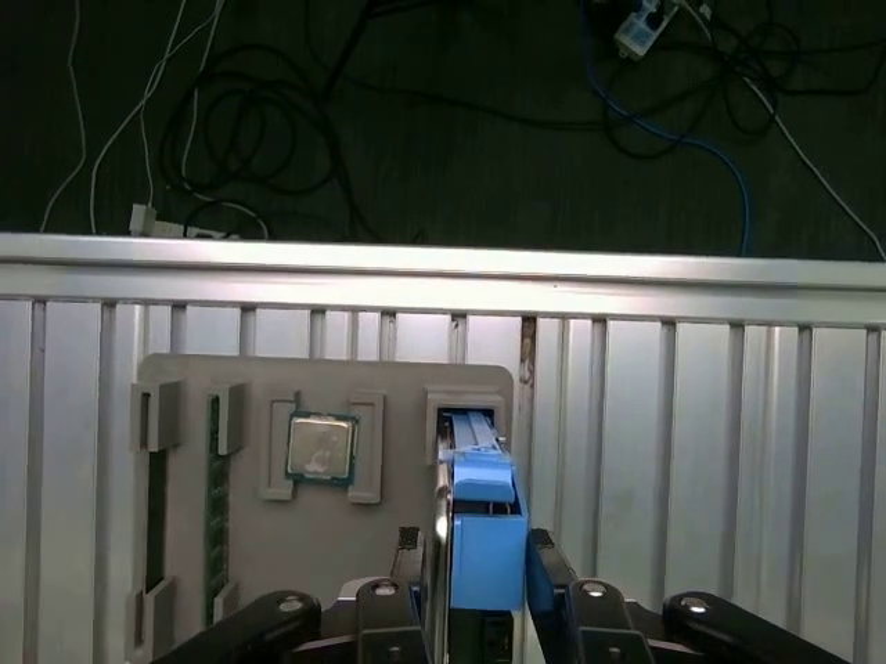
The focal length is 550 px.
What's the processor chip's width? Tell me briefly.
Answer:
Best guess: 37 mm.
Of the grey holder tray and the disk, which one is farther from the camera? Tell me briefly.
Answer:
The grey holder tray is further.
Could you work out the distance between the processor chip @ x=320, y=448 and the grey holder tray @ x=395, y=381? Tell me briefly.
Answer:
About 54 mm apart.
